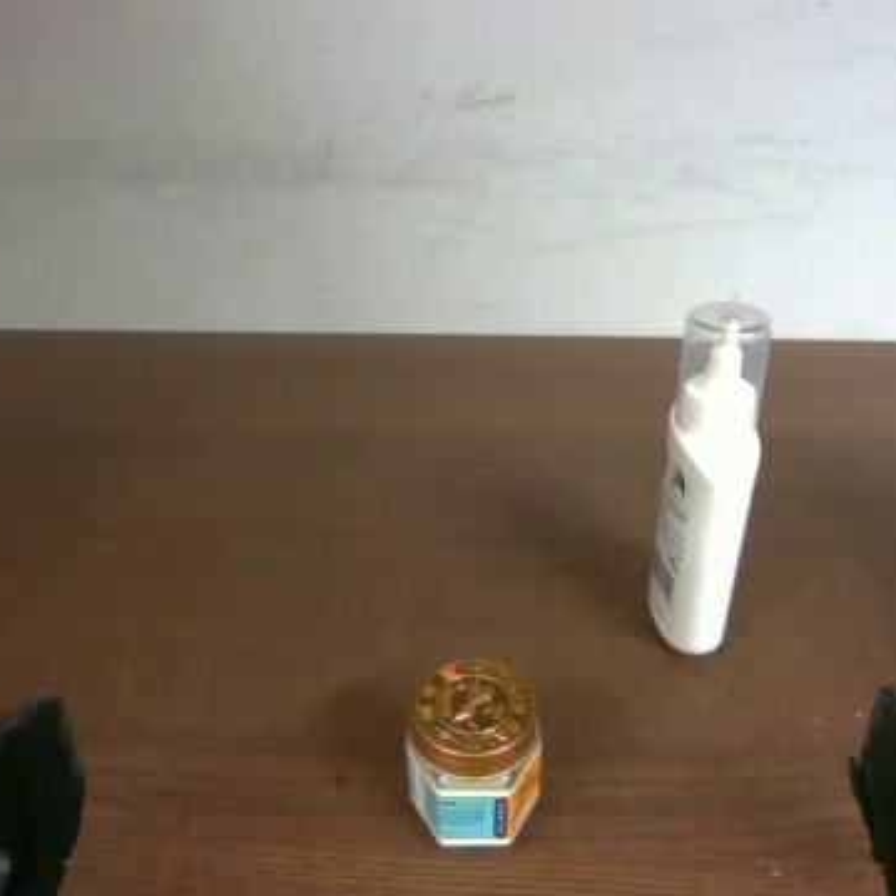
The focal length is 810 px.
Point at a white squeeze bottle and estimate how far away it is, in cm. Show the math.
Position in the image: (715, 449)
Endpoints: (664, 482), (751, 492)
Apparent span = √((751 − 664)² + (492 − 482)²) = 88 px
Actual span ≈ 3.2 cm
Depth = focal length × actual span / apparent span = 810 × 3.2 / 88 = 29.5 cm
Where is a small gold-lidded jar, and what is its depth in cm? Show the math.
Position in the image: (471, 745)
Endpoints: (474, 660), (474, 844)
Apparent span = 844 − 660 = 184 px
Actual span ≈ 5.9 cm
Depth = focal length × actual span / apparent span = 810 × 5.9 / 184 = 26.0 cm
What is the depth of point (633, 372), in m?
0.582
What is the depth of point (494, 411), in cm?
53.1
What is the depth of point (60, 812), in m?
0.091
